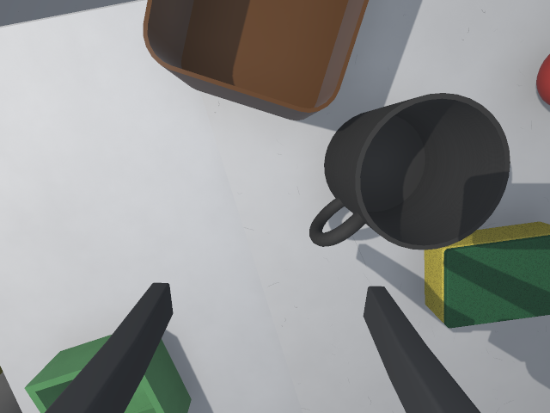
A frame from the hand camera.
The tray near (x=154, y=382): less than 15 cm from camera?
nope
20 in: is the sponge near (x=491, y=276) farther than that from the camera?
nope
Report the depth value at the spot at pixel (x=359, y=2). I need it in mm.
Looks like 176 mm.
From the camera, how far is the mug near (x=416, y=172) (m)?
Depth: 0.255 m.
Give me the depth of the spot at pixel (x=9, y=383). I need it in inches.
Depth: 11.6 in.
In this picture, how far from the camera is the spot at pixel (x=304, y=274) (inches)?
It's about 10.9 in away.
